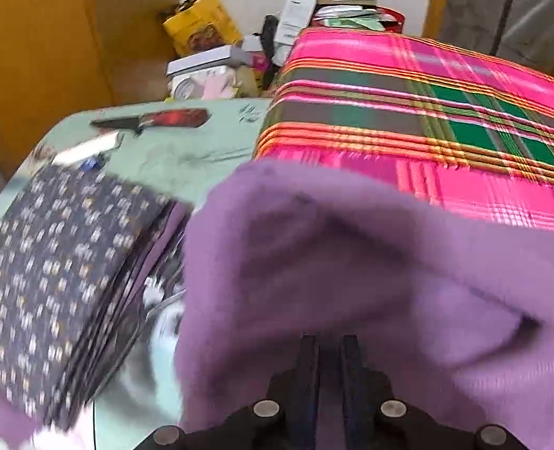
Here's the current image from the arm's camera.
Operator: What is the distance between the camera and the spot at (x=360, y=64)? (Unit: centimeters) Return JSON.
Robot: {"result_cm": 31.6}
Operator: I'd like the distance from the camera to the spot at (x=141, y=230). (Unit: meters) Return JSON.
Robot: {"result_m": 0.277}
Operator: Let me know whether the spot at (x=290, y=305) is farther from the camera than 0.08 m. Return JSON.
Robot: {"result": true}
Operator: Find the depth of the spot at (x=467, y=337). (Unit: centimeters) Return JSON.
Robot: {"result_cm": 11.2}
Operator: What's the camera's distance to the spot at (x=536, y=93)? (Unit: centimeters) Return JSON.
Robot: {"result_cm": 30.9}
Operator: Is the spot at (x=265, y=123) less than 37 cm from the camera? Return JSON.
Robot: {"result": true}
